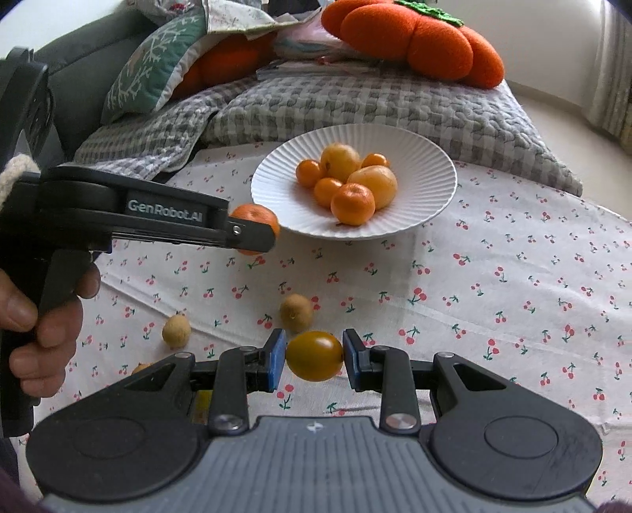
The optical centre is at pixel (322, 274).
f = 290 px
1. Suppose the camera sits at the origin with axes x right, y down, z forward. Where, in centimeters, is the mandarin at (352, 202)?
(3.2, -5.4, 23.8)
